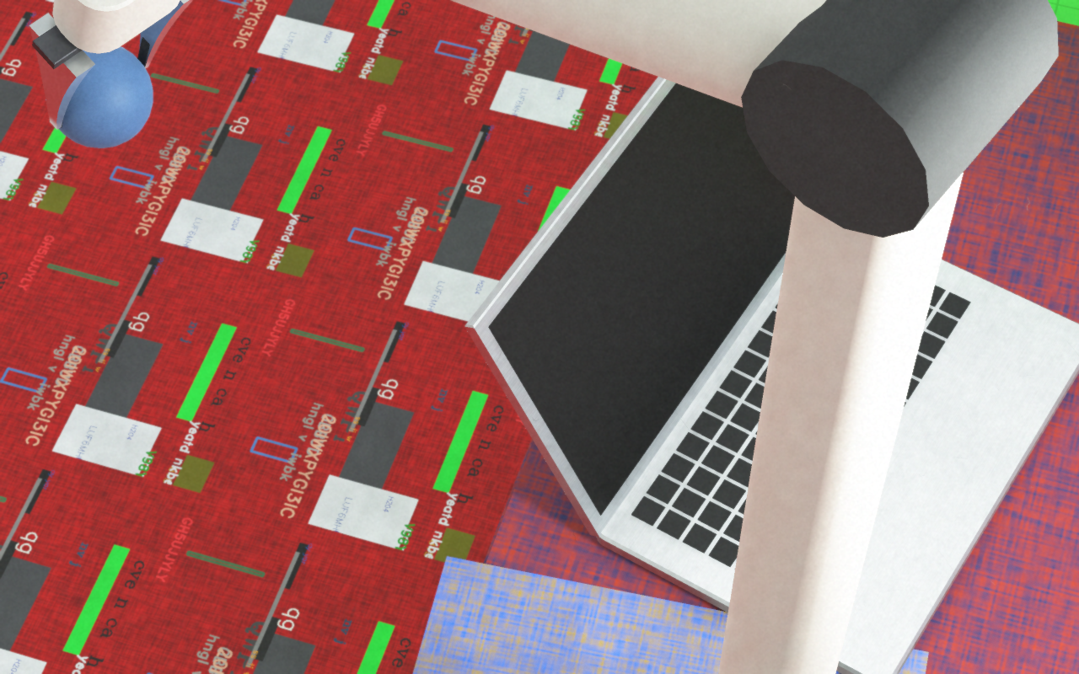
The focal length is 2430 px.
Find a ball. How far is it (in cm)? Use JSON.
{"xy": [110, 101], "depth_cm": 127.4}
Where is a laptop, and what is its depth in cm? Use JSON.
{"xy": [683, 361], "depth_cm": 159.1}
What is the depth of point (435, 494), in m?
2.504
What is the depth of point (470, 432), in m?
2.546
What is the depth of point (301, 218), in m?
2.707
